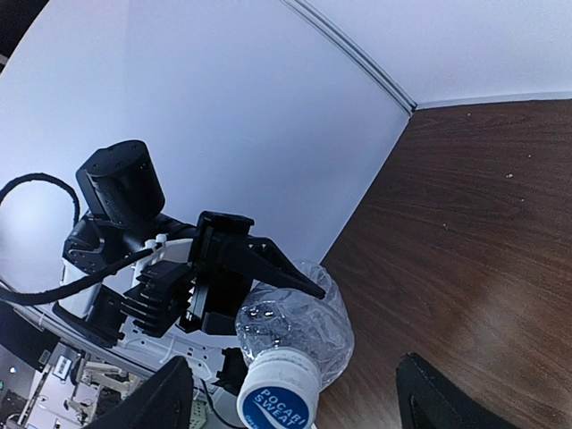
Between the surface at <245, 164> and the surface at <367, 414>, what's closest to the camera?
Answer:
The surface at <367, 414>
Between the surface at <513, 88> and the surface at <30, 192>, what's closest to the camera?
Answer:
The surface at <513, 88>
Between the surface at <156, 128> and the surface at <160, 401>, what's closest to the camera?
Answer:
The surface at <160, 401>
